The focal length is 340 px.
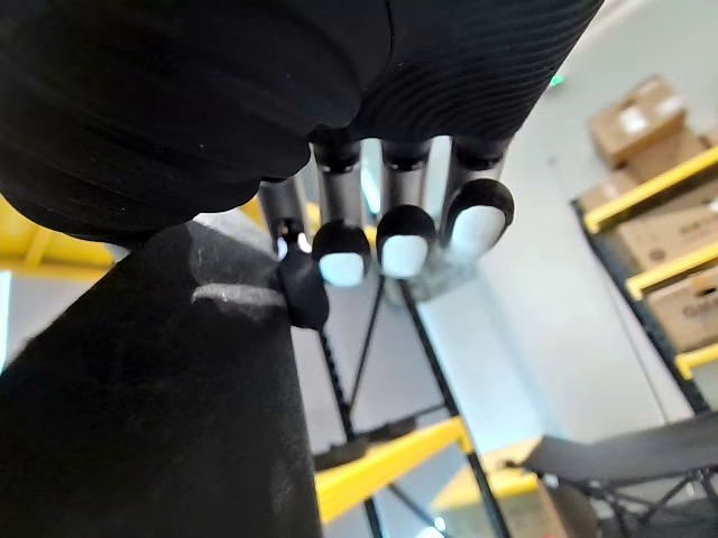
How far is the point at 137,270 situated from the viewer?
0.064 meters

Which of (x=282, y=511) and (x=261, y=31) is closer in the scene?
(x=261, y=31)

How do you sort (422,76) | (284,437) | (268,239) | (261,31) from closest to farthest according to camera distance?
(261,31) < (422,76) < (284,437) < (268,239)

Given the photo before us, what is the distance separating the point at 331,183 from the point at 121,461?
8.9cm

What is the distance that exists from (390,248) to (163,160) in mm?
83

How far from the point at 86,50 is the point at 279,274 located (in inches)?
3.34

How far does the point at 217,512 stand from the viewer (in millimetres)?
62

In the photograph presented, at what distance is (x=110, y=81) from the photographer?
40 millimetres

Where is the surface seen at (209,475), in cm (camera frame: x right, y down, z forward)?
(-2.6, 3.6, 6.3)

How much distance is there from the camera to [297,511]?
0.256 feet

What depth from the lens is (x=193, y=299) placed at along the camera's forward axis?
78 millimetres

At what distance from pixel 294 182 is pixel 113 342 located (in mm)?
78

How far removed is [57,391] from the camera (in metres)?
0.048

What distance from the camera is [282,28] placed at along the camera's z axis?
1.61 inches

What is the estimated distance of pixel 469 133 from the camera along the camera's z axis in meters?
0.079

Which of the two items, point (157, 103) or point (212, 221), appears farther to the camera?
point (212, 221)

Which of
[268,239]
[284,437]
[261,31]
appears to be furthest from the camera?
[268,239]

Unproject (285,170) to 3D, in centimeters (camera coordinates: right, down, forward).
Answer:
(-1.4, -2.4, 7.2)

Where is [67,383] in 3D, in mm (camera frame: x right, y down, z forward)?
(-41, 15, 49)

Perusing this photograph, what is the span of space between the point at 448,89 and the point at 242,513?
0.089 meters

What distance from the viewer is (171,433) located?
6.1 centimetres

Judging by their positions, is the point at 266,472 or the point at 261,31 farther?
the point at 266,472
